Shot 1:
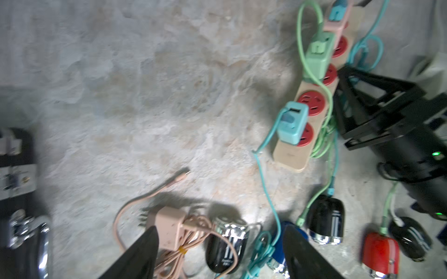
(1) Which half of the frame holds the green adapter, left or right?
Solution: right
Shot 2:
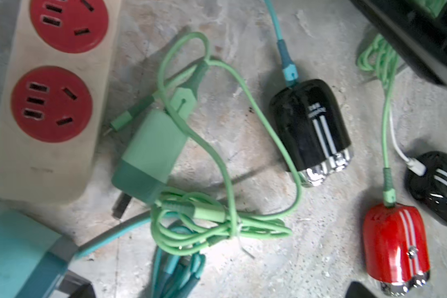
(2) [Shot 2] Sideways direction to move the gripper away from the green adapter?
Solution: right
